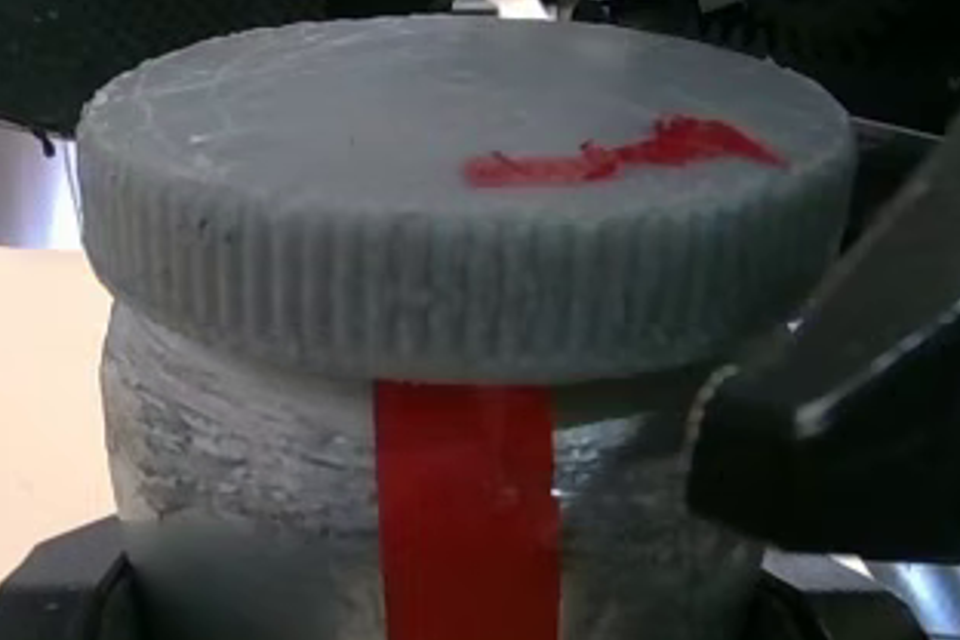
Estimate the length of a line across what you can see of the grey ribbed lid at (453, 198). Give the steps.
Actual size ≈ 4.2 cm
Endpoints: (84, 198), (847, 198)
Size in the image = 847 - 84 = 763 px
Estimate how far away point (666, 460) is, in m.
0.07
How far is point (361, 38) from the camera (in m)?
0.09
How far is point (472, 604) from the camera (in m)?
0.07
